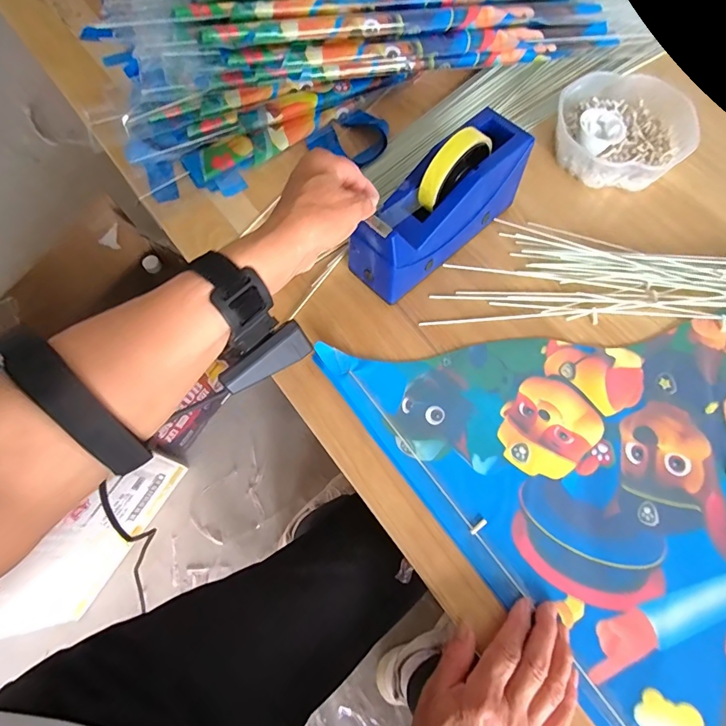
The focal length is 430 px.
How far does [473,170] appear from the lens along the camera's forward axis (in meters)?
0.406

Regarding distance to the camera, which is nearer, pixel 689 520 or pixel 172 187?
pixel 689 520

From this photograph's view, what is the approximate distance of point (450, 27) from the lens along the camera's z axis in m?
0.528

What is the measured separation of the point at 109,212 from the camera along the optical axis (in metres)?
0.771

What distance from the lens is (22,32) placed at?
0.634 meters

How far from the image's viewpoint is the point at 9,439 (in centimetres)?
20.5

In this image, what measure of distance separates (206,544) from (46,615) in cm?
25.9

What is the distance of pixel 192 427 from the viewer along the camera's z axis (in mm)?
889

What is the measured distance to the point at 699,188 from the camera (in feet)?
1.747

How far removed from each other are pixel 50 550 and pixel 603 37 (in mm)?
1055

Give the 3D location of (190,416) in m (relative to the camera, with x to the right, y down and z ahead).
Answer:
(-0.347, 0.109, 0.866)

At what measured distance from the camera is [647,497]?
1.267 feet

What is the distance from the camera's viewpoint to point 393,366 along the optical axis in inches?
17.13

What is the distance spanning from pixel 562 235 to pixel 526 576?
356 mm

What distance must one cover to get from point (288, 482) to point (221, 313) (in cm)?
68.3

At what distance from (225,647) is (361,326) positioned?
0.306 metres

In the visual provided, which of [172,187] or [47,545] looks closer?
[172,187]

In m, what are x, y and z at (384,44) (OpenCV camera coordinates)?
(0.026, -0.383, 0.522)

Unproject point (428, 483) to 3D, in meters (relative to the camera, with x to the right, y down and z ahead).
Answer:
(0.060, 0.110, 0.394)

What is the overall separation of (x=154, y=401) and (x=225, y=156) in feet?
1.288

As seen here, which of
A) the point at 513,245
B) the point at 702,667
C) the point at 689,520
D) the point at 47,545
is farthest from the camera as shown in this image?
the point at 47,545

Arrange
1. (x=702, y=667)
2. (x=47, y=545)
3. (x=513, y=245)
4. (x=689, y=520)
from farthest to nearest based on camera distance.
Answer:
(x=47, y=545) → (x=513, y=245) → (x=689, y=520) → (x=702, y=667)

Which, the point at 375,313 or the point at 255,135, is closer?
the point at 375,313
